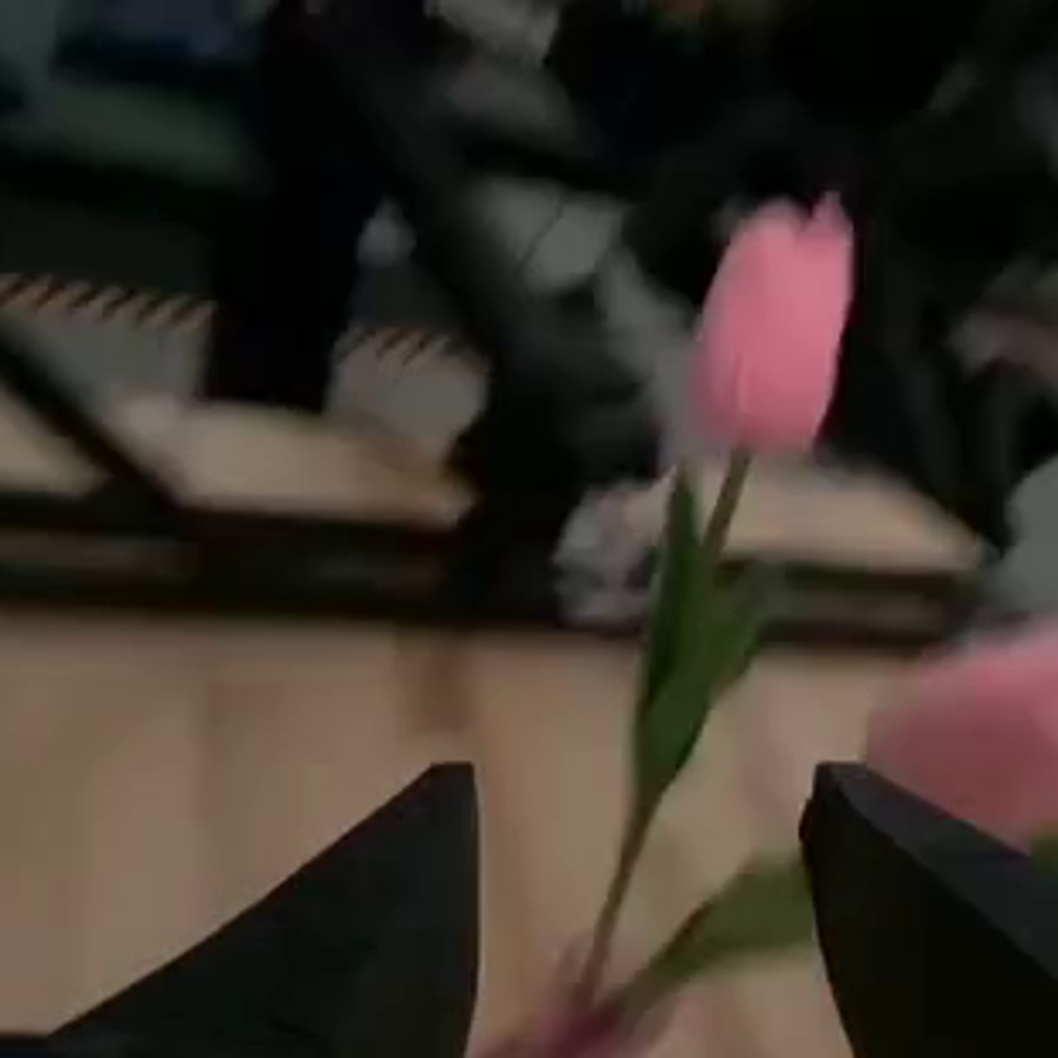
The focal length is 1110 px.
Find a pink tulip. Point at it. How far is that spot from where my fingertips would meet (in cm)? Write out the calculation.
Where the fingertips would meet: pixel (657, 808), depth ≈ 10.9 cm
Pink tulip: pixel (779, 302), depth ≈ 21.6 cm
Forward = object depth − fingertip depth = 21.6 − 10.9 = 10.7 cm
Right of the fingertips ≈ 3.4 cm
Down from the fingertips ≈ -8.1 cm
Straight-line distance = √(forward² + right² + down²) = √(10.7² + 3.4² + (-8.1)²) = 13.8 cm
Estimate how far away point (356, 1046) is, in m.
0.063
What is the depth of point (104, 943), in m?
0.414
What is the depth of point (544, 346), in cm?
51.9
